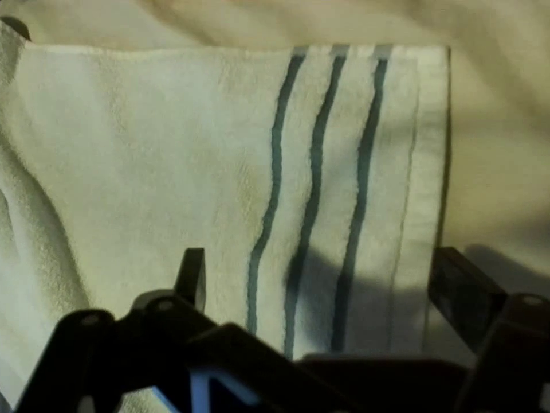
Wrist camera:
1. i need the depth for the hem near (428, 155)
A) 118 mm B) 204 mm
B
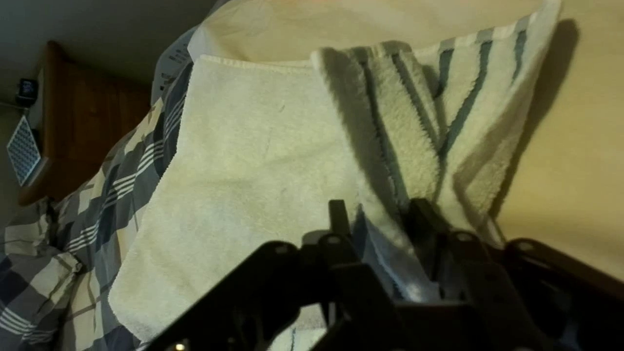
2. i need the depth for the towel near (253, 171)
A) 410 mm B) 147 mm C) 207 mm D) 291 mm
D
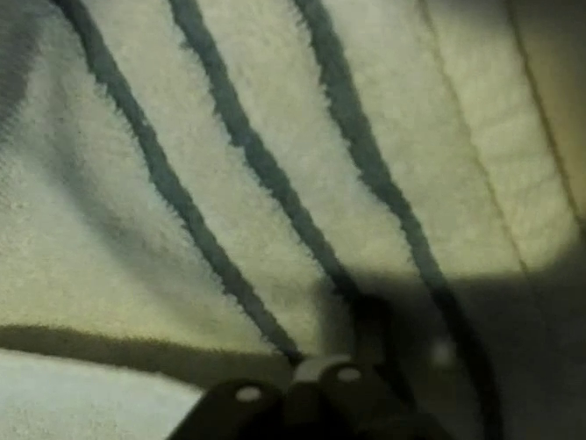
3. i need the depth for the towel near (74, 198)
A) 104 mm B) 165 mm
B
